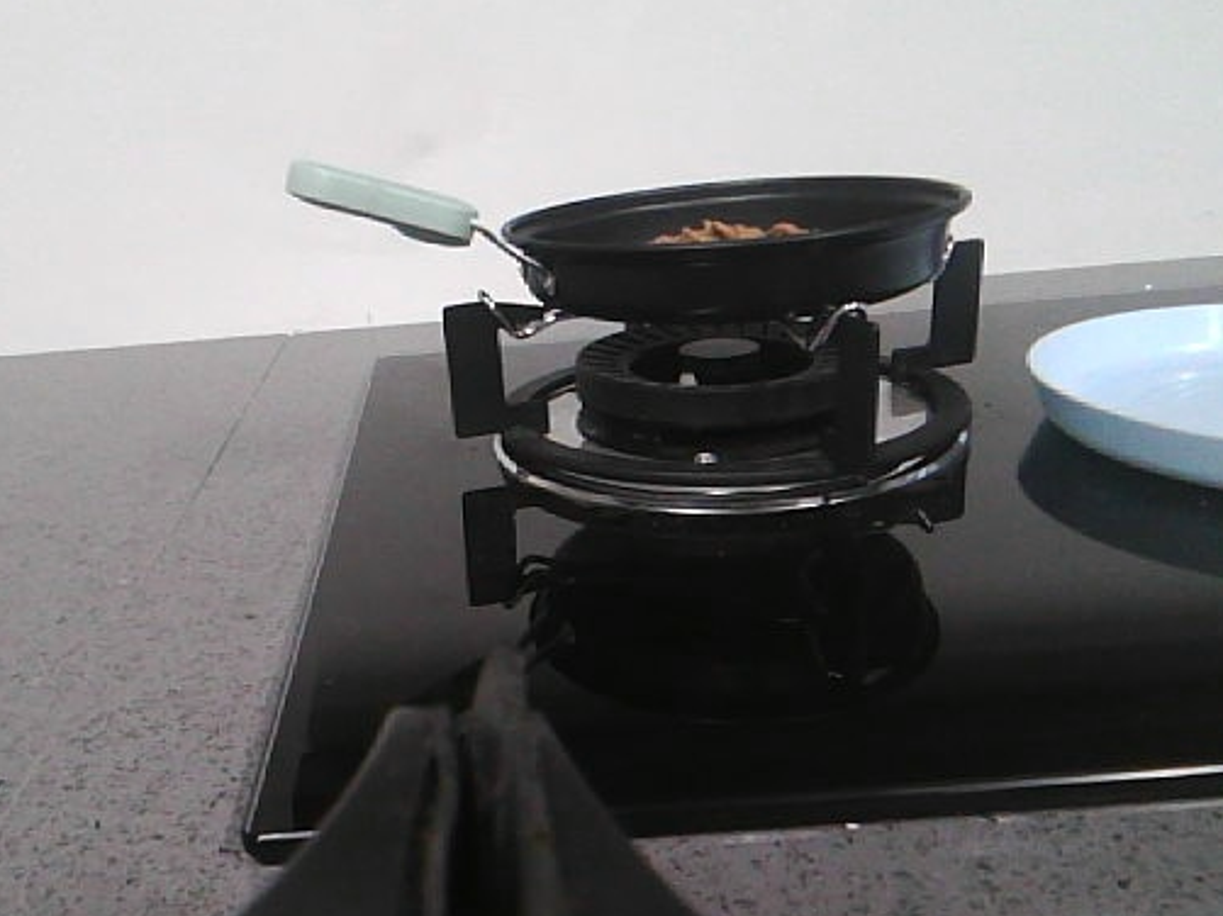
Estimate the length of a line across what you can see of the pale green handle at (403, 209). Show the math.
True size ≈ 6.3 cm
Endpoints: (289, 178), (474, 229)
Size in pixels = √((474 − 289)² + (229 − 178)²) = 192 px
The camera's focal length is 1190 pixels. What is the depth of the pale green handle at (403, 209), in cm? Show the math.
Distance = focal length × true size ÷ size in pixels = 1190 × 6.3 ÷ 192 = 39.0 cm
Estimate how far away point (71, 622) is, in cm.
37.3
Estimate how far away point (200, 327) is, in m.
0.724
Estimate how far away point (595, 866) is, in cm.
8.7
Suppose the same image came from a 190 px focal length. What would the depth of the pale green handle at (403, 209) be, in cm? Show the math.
Distance = focal length × true size ÷ size in pixels = 190 × 6.3 ÷ 192 = 6.2 cm
